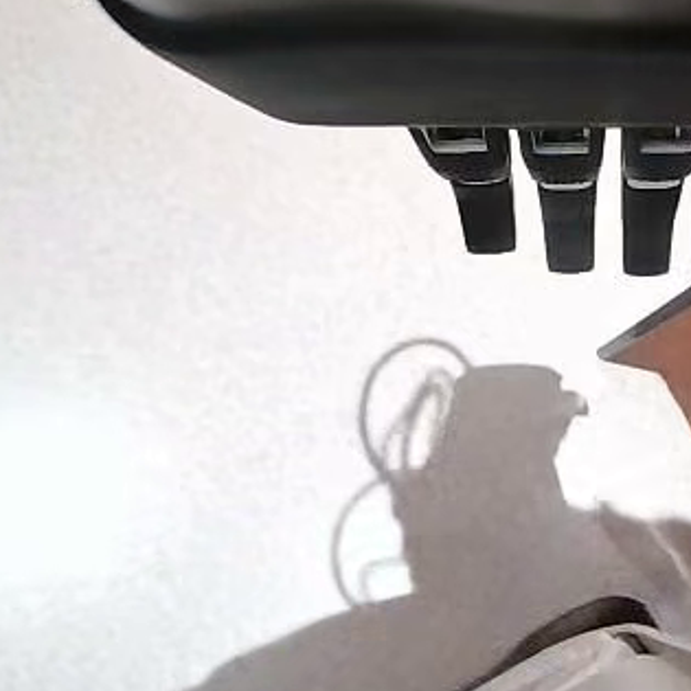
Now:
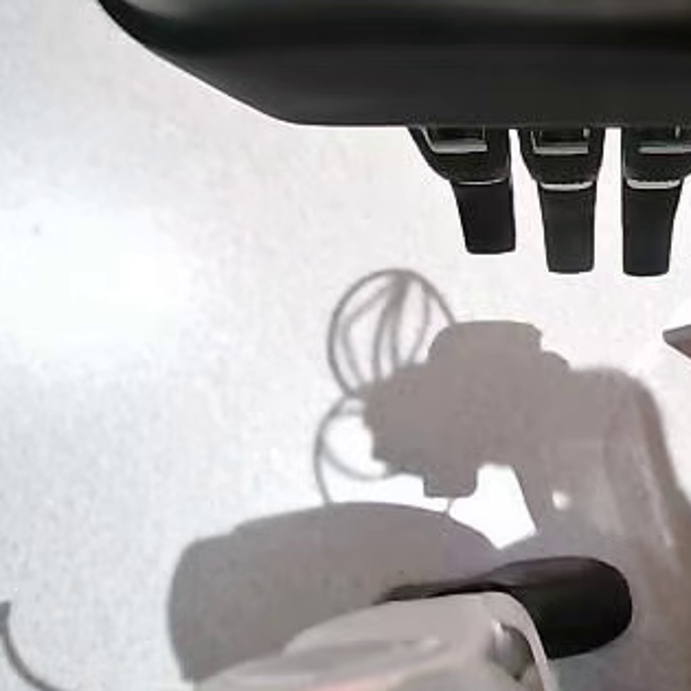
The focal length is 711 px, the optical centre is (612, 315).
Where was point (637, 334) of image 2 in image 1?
[573, 366]
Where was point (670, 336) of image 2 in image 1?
[605, 356]
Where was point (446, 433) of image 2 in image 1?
[418, 536]
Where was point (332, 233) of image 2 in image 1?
[230, 382]
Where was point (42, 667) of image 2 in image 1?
out of view
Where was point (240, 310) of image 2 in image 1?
[161, 495]
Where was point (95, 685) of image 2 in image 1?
out of view
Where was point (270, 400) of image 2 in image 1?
[225, 574]
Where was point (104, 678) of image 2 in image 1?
out of view
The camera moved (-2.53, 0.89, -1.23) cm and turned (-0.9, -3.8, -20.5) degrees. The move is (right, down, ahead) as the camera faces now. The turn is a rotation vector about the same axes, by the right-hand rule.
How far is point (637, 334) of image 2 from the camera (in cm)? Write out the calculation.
In image 1: (573, 366)
Lens distortion: small
Corrected for the turn = (573, 366) rotated by (0.9, 3.8, 20.5) degrees = (606, 346)
Shift in x = 606 - 637 = -31 px
Pixels from centre = 606 - 612 = -6 px
Depth = (focal length * move right - pixels from centre * move ahead) / shift = (711 * (-2.53) - (-6) * (-1.23)) / (-31) = (-1798.83 - 7.38) / (-31) = -1806.21 / (-31) = 58.3 cm
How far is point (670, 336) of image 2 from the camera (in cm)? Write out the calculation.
In image 1: (605, 356)
Lens distortion: small
Corrected for the turn = (605, 356) rotated by (0.9, 3.8, 20.5) degrees = (639, 348)
Shift in x = 639 - 670 = -31 px
Pixels from centre = 639 - 612 = 27 px
Depth = (focal length * move right - pixels from centre * move ahead) / shift = (711 * (-2.53) - 27 * (-1.23)) / (-31) = (-1798.83 - (-33.21)) / (-31) = -1765.62 / (-31) = 57.0 cm
